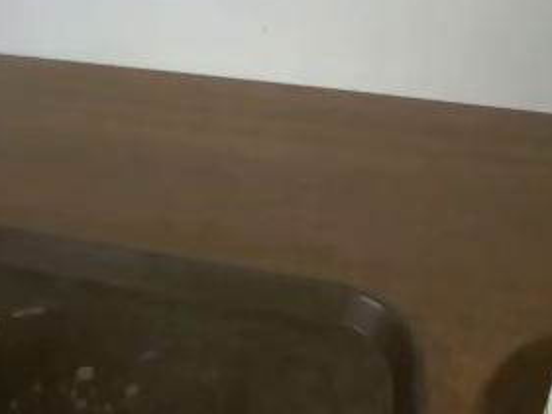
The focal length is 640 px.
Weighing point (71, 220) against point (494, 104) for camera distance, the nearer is point (71, 220).
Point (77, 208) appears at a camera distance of 42.8 cm.
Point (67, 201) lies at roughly 43.3 cm from the camera.
